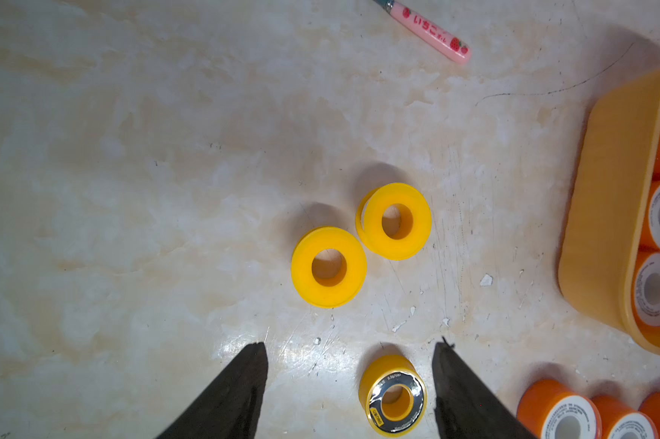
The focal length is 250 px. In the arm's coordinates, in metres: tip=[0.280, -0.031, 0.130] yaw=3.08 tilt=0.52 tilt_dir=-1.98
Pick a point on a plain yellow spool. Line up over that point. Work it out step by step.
Plain yellow spool: at (326, 293)
Spot straight below the gripper: (318, 293)
Gap right in the image ≈ 0.006 m
Gap up in the image ≈ -0.001 m
Image right, in the arm's axes = (cos(yaw), sin(yaw)) = (cos(3.08), sin(3.08)) = (-0.998, 0.062)
Image up, in the arm's axes = (-sin(yaw), cos(yaw)) = (-0.062, -0.998)
Move = gap right × image right + gap up × image up = 0.006 × (-0.998, 0.062) + (-0.001) × (-0.062, -0.998) = (-0.006, 0.001) m
Goal = tip + move = (0.280, -0.031) + (-0.006, 0.001) = (0.274, -0.030) m
Distance to move = √((-0.006)² + 0.001²) = 0.006 m
Lined up to begin with (within 0.02 m)? 0.006 < 0.02, so yes
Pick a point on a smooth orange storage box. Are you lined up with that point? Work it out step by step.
Smooth orange storage box: at (598, 259)
Spot straight below the gripper: (318, 293)
Gap right in the image ≈ 0.237 m
Gap up in the image ≈ 0.018 m
Image right, in the arm's axes = (cos(yaw), sin(yaw)) = (cos(3.08), sin(3.08)) = (-0.998, 0.062)
Image up, in the arm's axes = (-sin(yaw), cos(yaw)) = (-0.062, -0.998)
Move = gap right × image right + gap up × image up = 0.237 × (-0.998, 0.062) + 0.018 × (-0.062, -0.998) = (-0.238, -0.003) m
Goal = tip + move = (0.280, -0.031) + (-0.238, -0.003) = (0.042, -0.034) m
Distance to move = √((-0.238)² + (-0.003)²) = 0.238 m
Lined up (within 0.02 m)? 0.238 ≥ 0.02, so no
